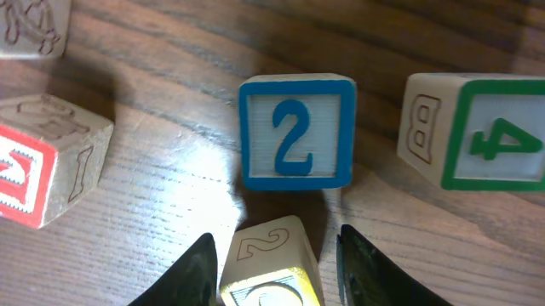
A person facing toward the camera: which side of the red block located at [38, 173] is the yellow block located at [272, 260] on for them, left or right?

Left

As a shutter curtain closes across the frame starting from the left, which is hidden last, the yellow block located at [272, 260] or the red block located at [38, 173]?

The yellow block

If detections are sorted by top-left-origin y in ascending order, which comes first, the yellow block located at [272, 260] or the red block located at [38, 173]?

The red block

Trimming the image from the top edge downward, which of the yellow block located at [272, 260] or the red block located at [38, 173] stays visible longer?

The yellow block

